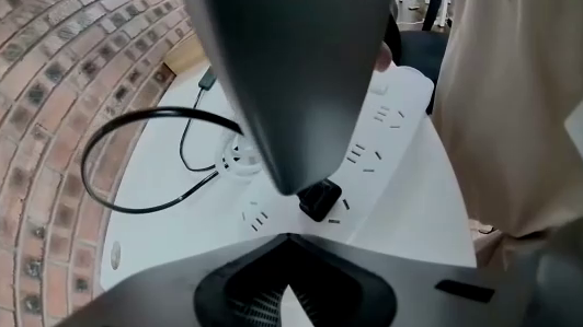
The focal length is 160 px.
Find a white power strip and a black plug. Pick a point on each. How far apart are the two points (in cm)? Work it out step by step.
White power strip: pixel (387, 128), depth: about 11.5 cm
Black plug: pixel (320, 199), depth: about 10.1 cm
Offset across the image: about 7.4 cm
Depth offset = 11.5 - 10.1 = 1.4 cm
Straight-line distance = sqrt(offset across the image^2 + depth offset^2) = sqrt(7.4^2 + 1.4^2) = 7.5 cm
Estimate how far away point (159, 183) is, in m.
0.237
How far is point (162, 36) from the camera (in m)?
0.444
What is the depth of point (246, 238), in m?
0.115
